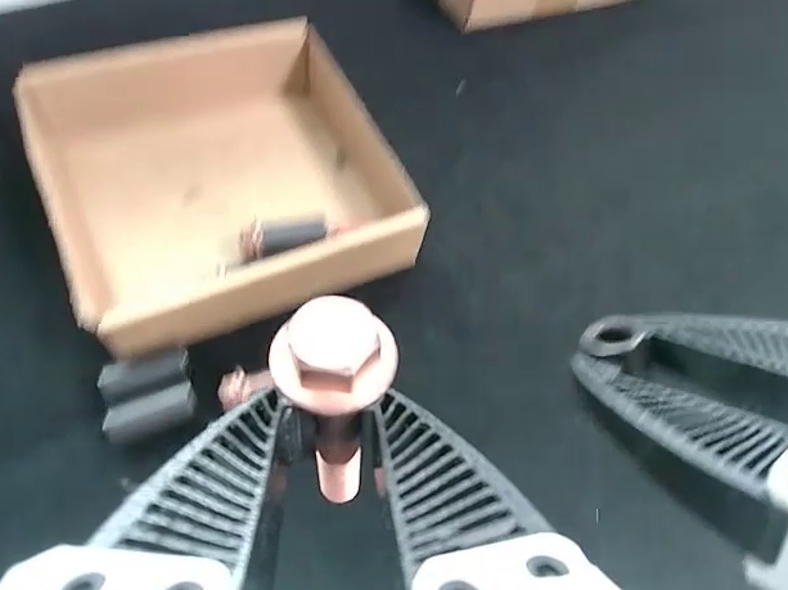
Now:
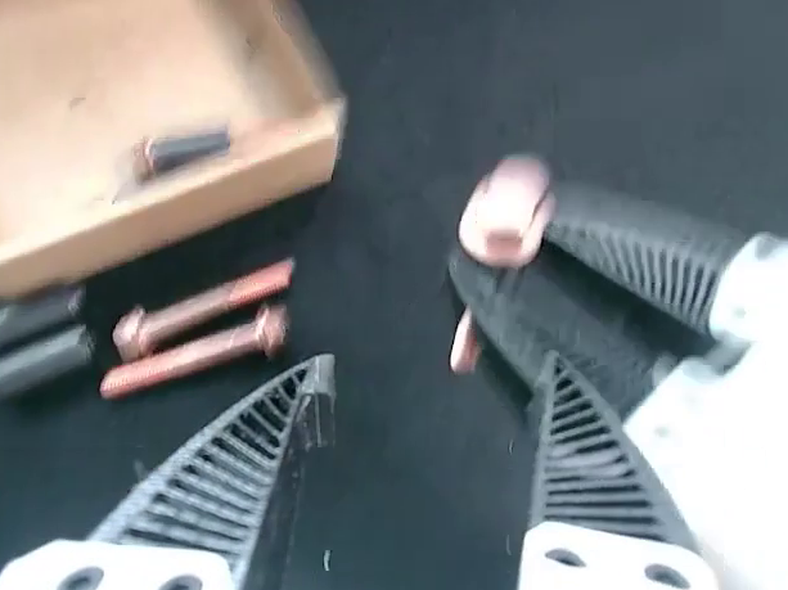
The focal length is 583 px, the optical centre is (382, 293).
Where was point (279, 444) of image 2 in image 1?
on the gripper
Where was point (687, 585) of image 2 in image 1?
on the gripper
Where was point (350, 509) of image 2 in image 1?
out of view
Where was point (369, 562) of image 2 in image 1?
out of view
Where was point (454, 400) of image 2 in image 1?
hidden
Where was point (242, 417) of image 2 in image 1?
on the gripper
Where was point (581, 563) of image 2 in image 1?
on the gripper
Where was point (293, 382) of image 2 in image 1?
on the gripper
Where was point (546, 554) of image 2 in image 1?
on the gripper
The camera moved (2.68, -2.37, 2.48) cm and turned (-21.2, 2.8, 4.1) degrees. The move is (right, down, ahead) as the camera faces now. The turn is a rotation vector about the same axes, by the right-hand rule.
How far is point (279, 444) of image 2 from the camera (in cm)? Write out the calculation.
Match in image 1: it moves with the camera, so can't triangulate
Estimated depth ≈ 10.0 cm
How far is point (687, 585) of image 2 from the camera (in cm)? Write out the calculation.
Match in image 1: it moves with the camera, so can't triangulate
Estimated depth ≈ 7.2 cm
